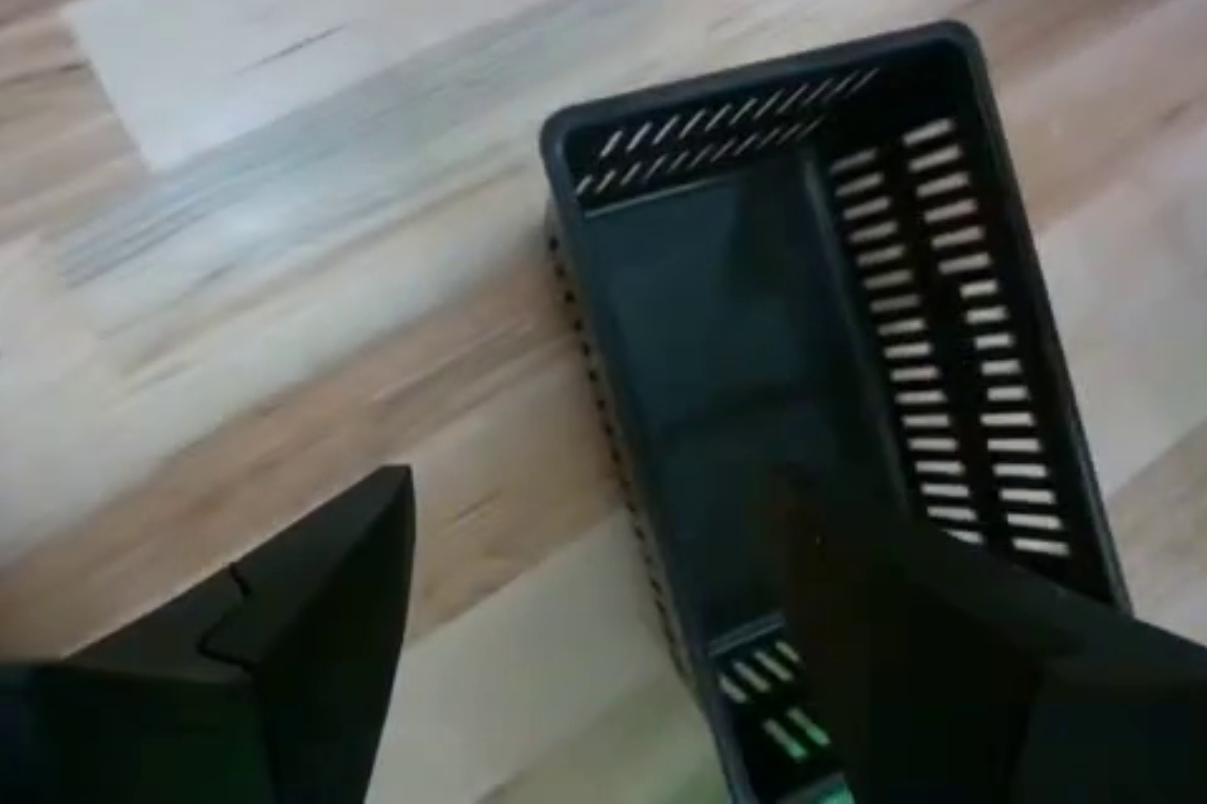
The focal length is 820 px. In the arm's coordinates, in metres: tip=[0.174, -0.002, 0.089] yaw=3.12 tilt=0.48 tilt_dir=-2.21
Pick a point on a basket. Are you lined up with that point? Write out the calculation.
Basket: pixel (792, 248)
Where the gripper would land: (435, 448)
Offset right in the image ~ 0.106 m
Offset up in the image ~ 0.056 m
Image right, in the arm's axes = (cos(yaw), sin(yaw)) = (cos(3.12), sin(3.12)) = (-1.000, 0.022)
Image up, in the arm's axes = (-sin(yaw), cos(yaw)) = (-0.022, -1.000)
Move = offset right * image right + offset up * image up = 0.106 * (-1.000, 0.022) + 0.056 * (-0.022, -1.000) = (-0.107, -0.054) m
New position = tip + move = (0.174, -0.002) + (-0.107, -0.054) = (0.067, -0.056) m
Distance to move = sqrt((-0.107)**2 + (-0.054)**2) = 0.120 m
Lined up (within 0.02 m)? 0.120 >= 0.02, so no
